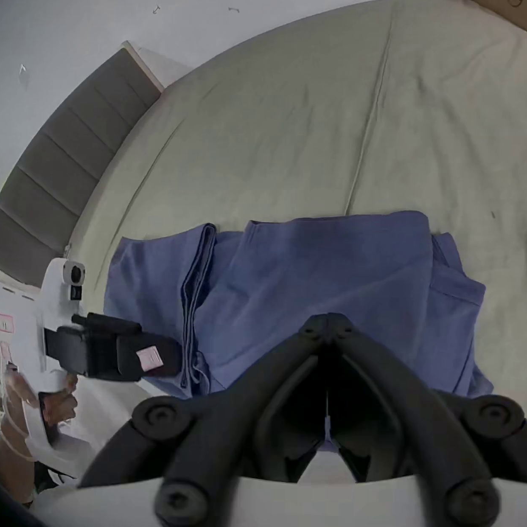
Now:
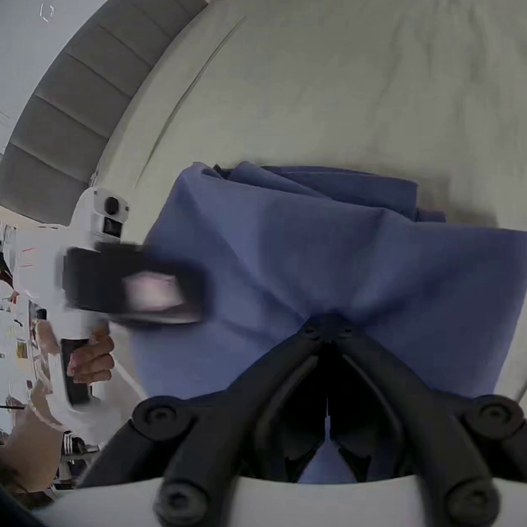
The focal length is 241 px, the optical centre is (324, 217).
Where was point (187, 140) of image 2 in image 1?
[143, 220]
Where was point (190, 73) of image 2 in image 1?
[144, 167]
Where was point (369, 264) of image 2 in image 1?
[221, 277]
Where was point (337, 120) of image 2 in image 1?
[222, 205]
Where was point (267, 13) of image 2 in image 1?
[197, 119]
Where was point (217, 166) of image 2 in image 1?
[160, 238]
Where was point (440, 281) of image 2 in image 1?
[252, 281]
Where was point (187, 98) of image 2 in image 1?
[143, 188]
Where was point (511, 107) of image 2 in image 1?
[313, 177]
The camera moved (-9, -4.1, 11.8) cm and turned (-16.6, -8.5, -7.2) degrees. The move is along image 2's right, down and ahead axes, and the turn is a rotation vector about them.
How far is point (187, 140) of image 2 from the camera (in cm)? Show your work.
Same point in image 1: (143, 220)
Lens distortion: too large to triangulate
Estimated depth ≈ 25.8 cm
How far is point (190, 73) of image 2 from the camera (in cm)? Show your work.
Same point in image 1: (144, 167)
Lens distortion: too large to triangulate
Estimated depth ≈ 34.9 cm
